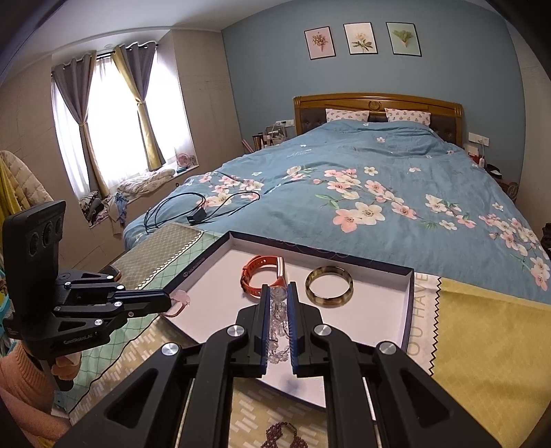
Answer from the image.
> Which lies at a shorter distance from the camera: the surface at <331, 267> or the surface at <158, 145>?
the surface at <331, 267>
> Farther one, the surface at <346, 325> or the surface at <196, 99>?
the surface at <196, 99>
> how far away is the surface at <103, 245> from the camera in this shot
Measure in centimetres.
153.0cm
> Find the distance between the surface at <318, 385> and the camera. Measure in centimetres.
16.4cm
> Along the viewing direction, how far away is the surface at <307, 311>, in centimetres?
9.7cm
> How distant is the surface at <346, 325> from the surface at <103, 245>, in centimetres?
218.9cm
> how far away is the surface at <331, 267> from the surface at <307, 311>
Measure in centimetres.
19.6cm
